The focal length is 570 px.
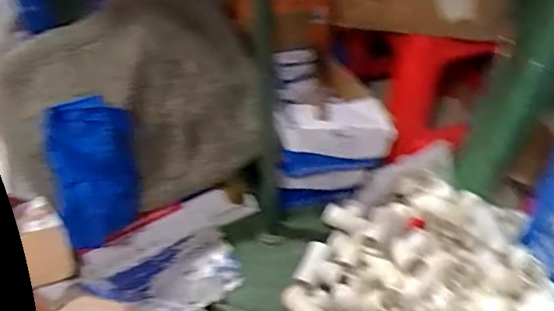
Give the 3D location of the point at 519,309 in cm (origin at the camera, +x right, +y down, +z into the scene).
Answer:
(51.1, 32.4, 119.6)

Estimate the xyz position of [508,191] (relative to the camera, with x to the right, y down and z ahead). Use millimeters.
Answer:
(664, 104, 1627)

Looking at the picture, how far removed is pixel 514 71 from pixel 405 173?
0.35m

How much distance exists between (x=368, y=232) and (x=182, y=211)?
0.44 m

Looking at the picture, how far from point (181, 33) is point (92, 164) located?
0.970 feet

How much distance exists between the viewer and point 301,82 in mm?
1464

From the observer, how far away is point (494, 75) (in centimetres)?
137.8

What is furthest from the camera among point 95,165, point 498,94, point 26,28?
point 498,94

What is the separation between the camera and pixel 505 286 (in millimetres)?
1201

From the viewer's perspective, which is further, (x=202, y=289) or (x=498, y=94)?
(x=498, y=94)

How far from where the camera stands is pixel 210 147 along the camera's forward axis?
1.19 meters

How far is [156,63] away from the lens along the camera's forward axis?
1.09m

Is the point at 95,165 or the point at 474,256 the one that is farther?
the point at 474,256

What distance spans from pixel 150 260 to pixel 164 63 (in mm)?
464

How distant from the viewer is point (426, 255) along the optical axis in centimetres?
124.1

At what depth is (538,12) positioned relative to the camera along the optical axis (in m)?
1.28

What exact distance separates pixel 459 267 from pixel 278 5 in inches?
30.81

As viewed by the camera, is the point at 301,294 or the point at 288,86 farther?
the point at 288,86

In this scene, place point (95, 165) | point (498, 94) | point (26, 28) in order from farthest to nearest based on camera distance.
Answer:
point (498, 94) > point (26, 28) > point (95, 165)

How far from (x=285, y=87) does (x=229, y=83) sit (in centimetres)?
29.6

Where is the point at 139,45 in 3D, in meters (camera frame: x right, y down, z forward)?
(-0.261, -0.209, 1.077)

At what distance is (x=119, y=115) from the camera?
41.56 inches

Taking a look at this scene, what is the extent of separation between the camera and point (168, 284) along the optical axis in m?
1.25
